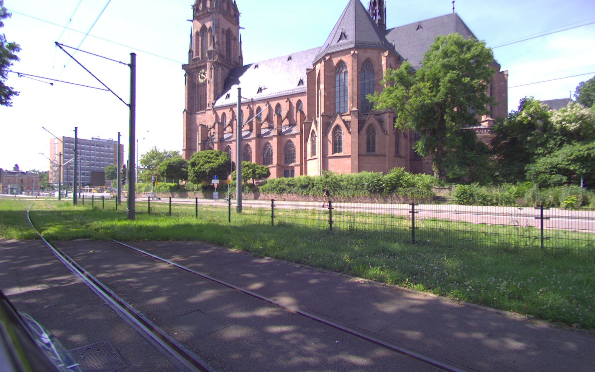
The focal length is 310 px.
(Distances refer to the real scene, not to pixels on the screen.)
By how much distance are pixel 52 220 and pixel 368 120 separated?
3552cm

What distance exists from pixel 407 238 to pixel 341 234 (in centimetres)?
201

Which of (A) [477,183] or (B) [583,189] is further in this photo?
(A) [477,183]

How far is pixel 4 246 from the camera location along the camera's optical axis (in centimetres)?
857

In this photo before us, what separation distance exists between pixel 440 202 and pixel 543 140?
1002 centimetres

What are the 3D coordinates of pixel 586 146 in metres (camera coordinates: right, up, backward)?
(22.21, 2.86, -23.43)

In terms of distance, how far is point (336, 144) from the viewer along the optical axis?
4273 centimetres

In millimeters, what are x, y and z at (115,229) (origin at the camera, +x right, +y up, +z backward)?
(-6423, -1571, -11161)

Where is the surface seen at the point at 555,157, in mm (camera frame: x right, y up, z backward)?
(22780, 2318, -26803)

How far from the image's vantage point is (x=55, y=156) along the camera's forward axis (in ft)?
155

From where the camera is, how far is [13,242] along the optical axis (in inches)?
363

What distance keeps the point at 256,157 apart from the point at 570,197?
47.9m

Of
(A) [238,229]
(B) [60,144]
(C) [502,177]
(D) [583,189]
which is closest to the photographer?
(A) [238,229]

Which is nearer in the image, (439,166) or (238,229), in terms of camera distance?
(238,229)

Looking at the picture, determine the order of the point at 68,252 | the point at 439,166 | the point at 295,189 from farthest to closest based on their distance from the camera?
the point at 295,189, the point at 439,166, the point at 68,252

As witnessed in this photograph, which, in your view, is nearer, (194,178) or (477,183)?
(477,183)

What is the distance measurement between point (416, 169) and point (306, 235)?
4242cm

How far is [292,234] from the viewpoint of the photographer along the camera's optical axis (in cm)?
953

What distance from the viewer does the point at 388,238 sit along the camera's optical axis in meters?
8.45

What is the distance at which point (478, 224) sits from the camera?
44.3 ft

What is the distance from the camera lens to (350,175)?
1359 inches

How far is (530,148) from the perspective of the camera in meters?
29.1

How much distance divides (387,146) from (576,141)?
62.2ft
